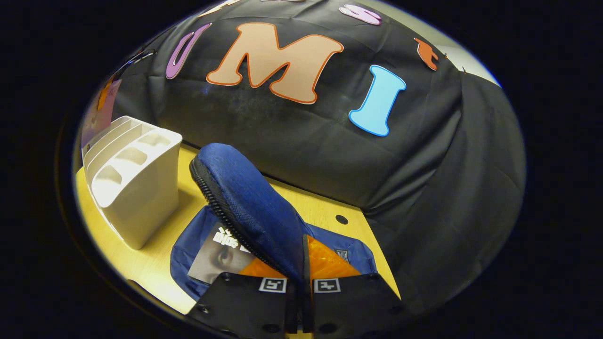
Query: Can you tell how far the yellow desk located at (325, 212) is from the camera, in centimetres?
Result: Roughly 48.9 cm.
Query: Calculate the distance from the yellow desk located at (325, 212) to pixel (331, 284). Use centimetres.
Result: Somewhere around 44.1 cm.
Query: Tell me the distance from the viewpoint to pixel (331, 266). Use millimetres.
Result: About 85 mm from the camera.
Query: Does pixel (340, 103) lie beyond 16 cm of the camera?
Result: yes
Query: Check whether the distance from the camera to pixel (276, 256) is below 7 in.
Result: yes
